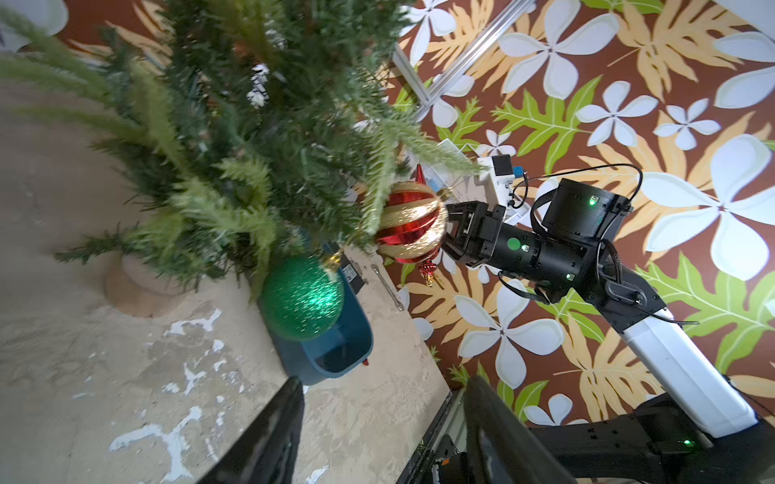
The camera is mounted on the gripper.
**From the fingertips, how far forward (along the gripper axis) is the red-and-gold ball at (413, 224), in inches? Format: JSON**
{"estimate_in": 6.1}

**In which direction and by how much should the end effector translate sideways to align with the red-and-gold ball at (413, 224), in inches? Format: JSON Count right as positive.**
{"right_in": 0.9}

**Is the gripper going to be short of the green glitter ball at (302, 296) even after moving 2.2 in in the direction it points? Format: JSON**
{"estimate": true}

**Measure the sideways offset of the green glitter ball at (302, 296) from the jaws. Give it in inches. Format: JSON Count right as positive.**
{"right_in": -2.1}

